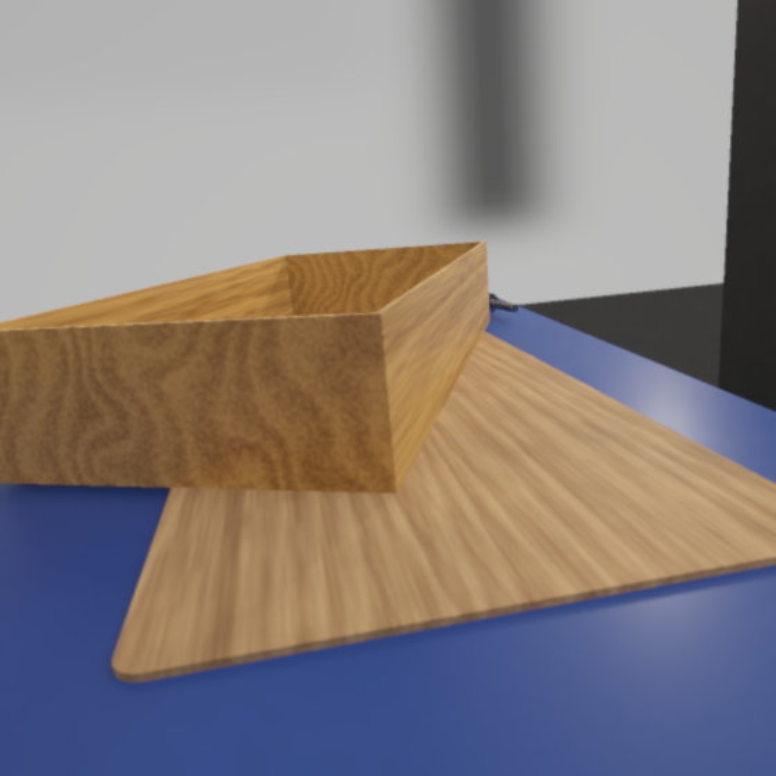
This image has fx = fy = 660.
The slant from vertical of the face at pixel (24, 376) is 0°.
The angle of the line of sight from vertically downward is 75°.
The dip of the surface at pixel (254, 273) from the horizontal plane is 90°.
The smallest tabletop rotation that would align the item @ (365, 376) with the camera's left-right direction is 76°.
